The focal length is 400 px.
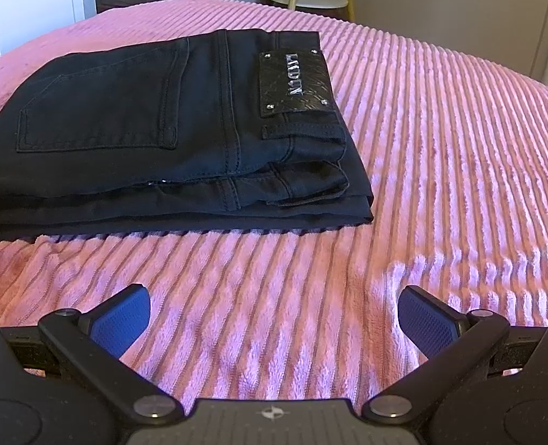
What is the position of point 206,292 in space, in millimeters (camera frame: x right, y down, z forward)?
(-40, 43, 239)

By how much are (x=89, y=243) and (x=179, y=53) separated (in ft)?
0.630

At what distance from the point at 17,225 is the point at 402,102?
402 mm

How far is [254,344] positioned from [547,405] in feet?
0.582

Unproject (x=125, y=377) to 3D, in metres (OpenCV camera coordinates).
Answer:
(-0.026, 0.028, 0.065)

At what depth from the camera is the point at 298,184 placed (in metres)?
0.274

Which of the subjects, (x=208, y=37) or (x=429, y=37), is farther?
(x=429, y=37)

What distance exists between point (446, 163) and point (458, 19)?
5.757 ft

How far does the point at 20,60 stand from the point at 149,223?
50.4cm

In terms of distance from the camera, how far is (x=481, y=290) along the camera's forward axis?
24.0 cm

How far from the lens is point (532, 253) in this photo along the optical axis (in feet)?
0.848

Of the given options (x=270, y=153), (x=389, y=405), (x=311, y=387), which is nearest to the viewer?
(x=389, y=405)

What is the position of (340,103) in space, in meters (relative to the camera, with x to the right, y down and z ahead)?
(0.070, -0.126, 0.412)

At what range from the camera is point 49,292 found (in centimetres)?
22.5

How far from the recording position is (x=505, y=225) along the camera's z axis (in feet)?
0.932

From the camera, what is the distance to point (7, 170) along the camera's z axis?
0.251 m

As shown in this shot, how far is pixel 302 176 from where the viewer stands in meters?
0.276

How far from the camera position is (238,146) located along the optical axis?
0.872ft

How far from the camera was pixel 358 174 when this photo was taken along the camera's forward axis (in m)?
0.301

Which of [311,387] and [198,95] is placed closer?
[311,387]

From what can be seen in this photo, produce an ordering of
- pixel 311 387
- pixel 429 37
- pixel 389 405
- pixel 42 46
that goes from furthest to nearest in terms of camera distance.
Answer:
pixel 429 37
pixel 42 46
pixel 311 387
pixel 389 405

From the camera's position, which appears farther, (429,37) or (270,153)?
(429,37)

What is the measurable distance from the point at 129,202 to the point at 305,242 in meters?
0.122
